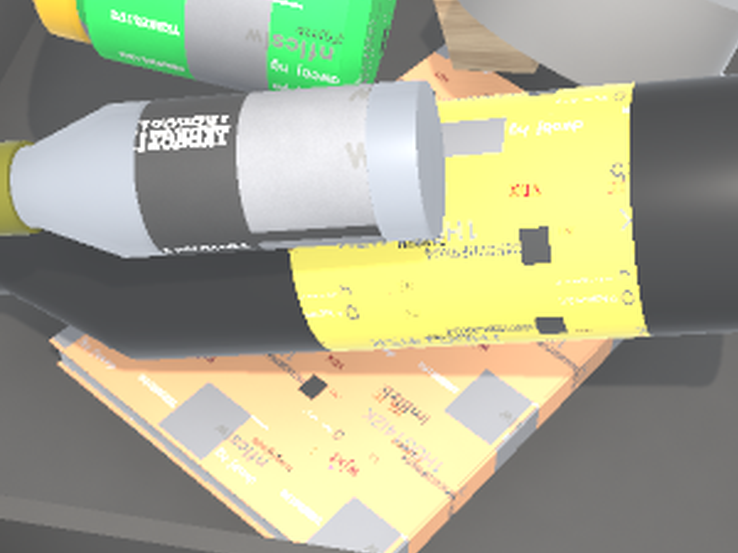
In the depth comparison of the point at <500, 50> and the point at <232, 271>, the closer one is the point at <232, 271>.
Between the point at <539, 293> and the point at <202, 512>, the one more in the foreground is the point at <539, 293>.
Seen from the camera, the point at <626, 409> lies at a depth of 533 mm.
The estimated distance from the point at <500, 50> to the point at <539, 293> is 215 mm.
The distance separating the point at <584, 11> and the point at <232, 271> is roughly 162 mm.
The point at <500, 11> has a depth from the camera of 506 mm.
